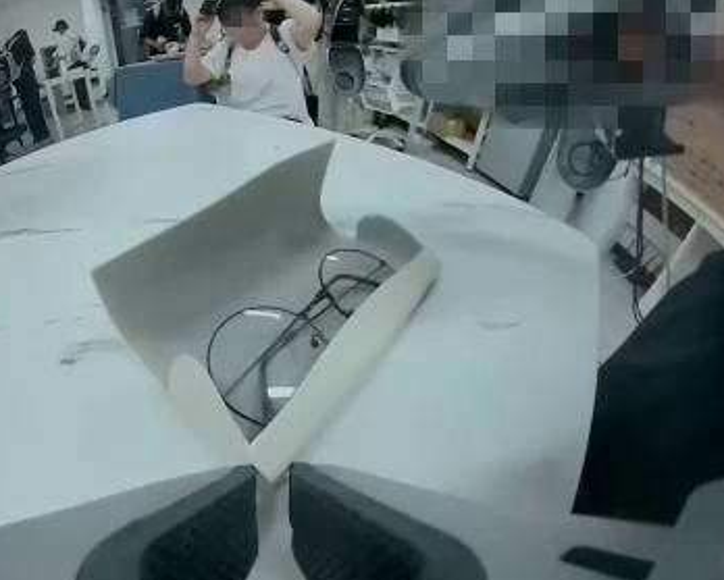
Of point <344, 429> and point <489, 385>, the camera is closer to point <344, 429>.
Looking through the camera, point <385, 61> is about 3.46 m away.
From the viewpoint of this photo, point <496, 283> is 0.23 m away.
Of the two, point <21, 219> and point <252, 308>, the one nearest the camera is point <252, 308>.
From the lens, point <59, 219> is about 0.19 m away.
Point <489, 385> and point <21, 219> are 0.40 m apart.
